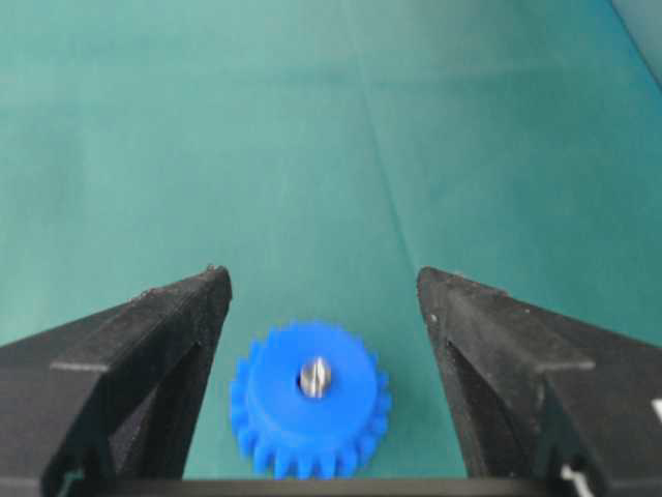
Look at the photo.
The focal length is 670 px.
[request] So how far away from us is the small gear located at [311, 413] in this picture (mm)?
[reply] About 246 mm.
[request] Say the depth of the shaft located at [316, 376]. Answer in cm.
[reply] Close to 25.1 cm.
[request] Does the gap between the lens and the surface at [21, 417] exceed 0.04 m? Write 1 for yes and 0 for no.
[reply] 1
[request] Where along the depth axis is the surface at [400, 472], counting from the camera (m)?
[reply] It's 0.283 m away.
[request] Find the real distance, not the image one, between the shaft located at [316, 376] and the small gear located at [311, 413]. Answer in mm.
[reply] Around 14 mm.
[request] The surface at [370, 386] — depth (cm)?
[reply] That's 25.3 cm.
